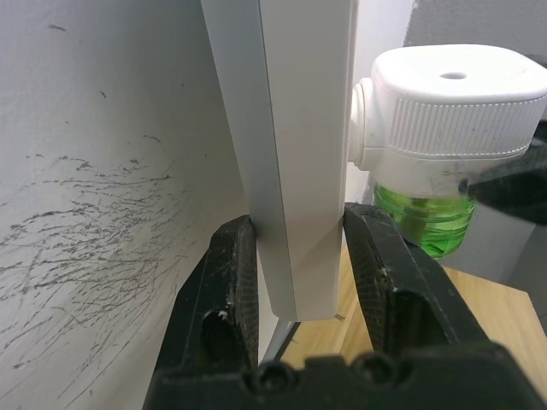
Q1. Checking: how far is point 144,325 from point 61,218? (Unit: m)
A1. My estimate is 0.062 m.

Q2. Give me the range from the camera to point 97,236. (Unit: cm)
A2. Roughly 9.3 cm from the viewpoint.

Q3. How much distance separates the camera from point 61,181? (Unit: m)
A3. The depth is 0.078 m.

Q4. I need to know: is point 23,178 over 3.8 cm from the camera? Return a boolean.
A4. True

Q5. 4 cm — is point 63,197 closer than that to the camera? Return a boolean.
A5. False

